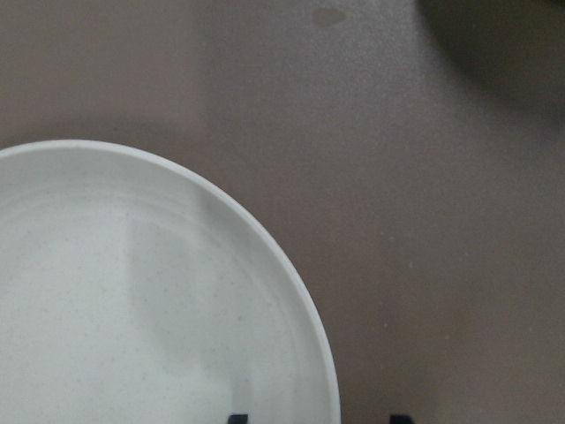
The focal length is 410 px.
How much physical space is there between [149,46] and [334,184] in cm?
9.8

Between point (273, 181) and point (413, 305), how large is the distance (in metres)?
0.075

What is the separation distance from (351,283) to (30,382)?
0.143m

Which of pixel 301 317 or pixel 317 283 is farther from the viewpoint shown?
pixel 317 283

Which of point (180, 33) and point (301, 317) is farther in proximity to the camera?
point (180, 33)

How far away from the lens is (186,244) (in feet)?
0.548

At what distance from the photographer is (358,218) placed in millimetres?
165

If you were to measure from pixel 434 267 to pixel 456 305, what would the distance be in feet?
0.056

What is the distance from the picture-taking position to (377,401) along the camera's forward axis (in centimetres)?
16.5

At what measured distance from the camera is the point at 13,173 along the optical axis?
0.156m

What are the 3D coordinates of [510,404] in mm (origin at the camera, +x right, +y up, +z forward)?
(89, -76, 160)

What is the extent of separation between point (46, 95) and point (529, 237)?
21.0cm

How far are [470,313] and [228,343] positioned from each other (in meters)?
0.097

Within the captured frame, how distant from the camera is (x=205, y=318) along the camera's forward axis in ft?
0.548

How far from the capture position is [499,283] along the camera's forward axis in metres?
0.160

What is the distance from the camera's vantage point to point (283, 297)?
0.151 metres

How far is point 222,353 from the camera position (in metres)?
0.166

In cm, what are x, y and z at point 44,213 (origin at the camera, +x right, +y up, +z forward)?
(-9.9, -0.1, 16.9)

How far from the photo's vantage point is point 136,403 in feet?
0.559

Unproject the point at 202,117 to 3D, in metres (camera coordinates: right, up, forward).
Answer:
(-0.034, 0.039, 0.171)

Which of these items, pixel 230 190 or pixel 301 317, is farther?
pixel 230 190
